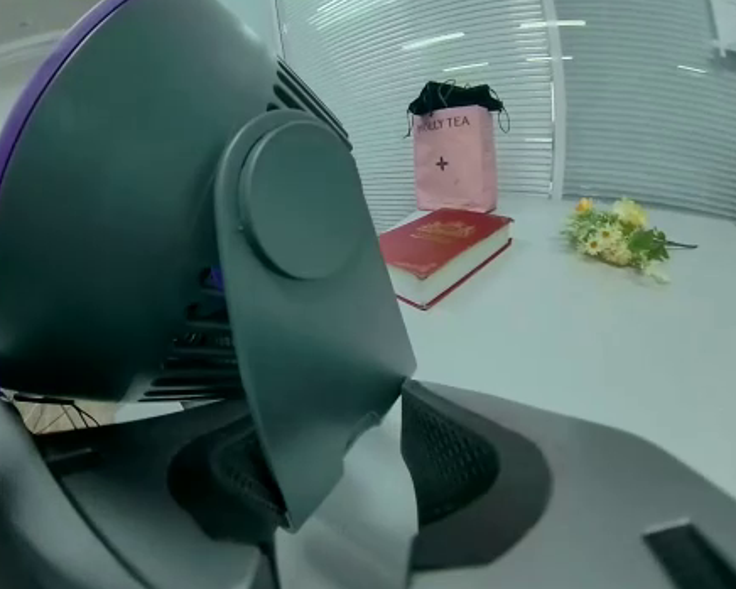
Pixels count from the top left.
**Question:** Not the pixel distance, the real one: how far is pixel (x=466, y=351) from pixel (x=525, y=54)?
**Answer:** 0.864 metres

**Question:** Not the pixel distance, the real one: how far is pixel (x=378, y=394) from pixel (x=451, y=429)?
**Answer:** 0.038 metres

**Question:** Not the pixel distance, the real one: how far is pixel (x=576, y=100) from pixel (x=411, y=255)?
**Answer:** 0.747 metres

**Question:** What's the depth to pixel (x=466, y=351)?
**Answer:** 0.255 metres

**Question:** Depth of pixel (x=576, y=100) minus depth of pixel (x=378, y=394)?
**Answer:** 0.380 metres

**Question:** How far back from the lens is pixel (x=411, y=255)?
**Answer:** 0.353 metres

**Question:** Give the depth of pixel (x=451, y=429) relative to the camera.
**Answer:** 0.079 metres

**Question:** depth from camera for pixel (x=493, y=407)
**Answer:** 0.081 metres

